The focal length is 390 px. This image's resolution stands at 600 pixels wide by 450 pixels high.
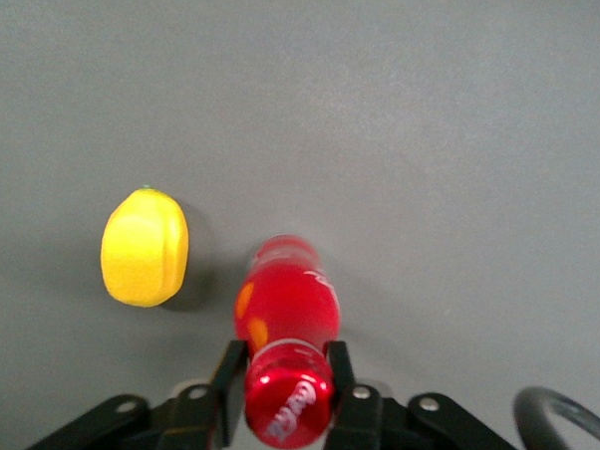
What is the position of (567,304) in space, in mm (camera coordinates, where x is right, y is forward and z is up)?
(214, 299, -63)

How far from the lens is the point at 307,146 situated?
273 mm

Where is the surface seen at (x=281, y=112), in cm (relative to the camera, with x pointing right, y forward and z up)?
(-1.3, 26.9, 7.8)

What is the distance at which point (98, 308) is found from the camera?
10.94 inches

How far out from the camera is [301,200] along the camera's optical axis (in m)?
0.277

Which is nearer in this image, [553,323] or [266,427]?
[266,427]

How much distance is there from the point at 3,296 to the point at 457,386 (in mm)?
348

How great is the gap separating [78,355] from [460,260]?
294mm

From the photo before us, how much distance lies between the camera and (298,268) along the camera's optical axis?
0.182m

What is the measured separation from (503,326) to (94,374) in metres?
0.316

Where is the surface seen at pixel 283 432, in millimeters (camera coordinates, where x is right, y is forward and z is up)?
(-5, 111, -61)

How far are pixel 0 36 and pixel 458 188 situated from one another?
1.078ft

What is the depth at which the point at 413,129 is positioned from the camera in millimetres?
276

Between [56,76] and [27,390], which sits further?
[27,390]

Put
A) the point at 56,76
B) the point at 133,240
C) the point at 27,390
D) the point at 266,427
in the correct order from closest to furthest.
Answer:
the point at 266,427 < the point at 133,240 < the point at 56,76 < the point at 27,390

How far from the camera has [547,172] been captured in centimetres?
28.6

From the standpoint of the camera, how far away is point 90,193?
0.268 meters

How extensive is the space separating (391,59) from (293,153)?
0.096 metres

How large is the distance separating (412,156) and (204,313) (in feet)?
0.623

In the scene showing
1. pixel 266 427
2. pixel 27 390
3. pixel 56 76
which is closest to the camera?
pixel 266 427

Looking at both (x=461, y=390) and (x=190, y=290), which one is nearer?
(x=190, y=290)

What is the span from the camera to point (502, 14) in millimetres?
271

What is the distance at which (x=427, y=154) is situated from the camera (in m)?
0.279
